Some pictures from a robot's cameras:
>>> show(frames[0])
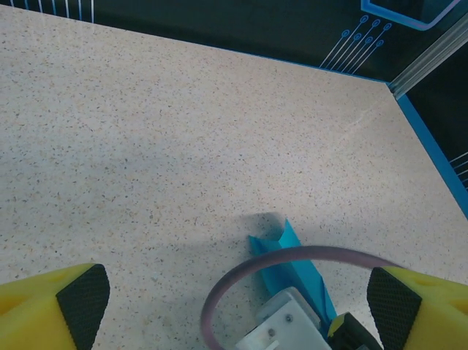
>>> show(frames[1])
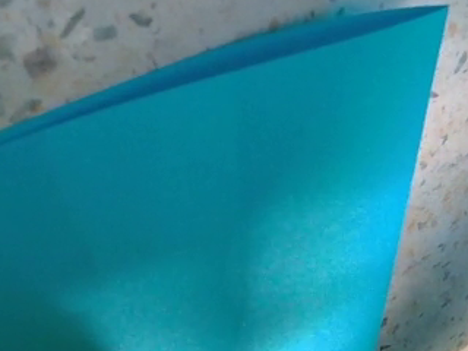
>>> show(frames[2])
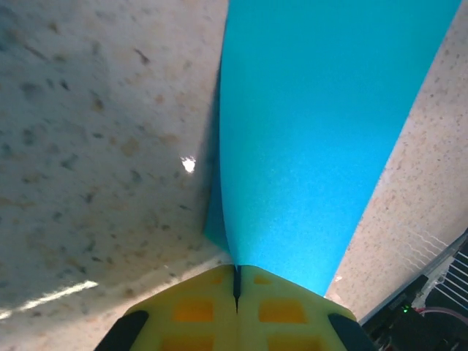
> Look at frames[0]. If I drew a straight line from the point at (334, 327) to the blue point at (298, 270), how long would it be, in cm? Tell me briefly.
Roughly 9.2 centimetres.
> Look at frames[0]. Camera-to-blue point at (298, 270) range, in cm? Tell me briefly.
Somewhere near 35.5 centimetres.
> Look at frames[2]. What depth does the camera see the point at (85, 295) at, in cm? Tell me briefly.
Approximately 7.6 centimetres.
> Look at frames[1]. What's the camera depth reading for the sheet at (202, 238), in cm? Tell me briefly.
Roughly 7.6 centimetres from the viewpoint.
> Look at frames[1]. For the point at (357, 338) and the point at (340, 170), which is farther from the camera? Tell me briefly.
I think the point at (357, 338).
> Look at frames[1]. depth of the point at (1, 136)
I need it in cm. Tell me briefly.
About 5.5 centimetres from the camera.
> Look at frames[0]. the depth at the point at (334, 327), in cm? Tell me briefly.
26.7 centimetres, roughly.
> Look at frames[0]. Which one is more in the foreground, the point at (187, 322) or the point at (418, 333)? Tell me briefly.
The point at (418, 333), by the look of it.
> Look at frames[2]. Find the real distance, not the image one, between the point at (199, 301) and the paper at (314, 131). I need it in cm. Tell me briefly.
6.8 centimetres
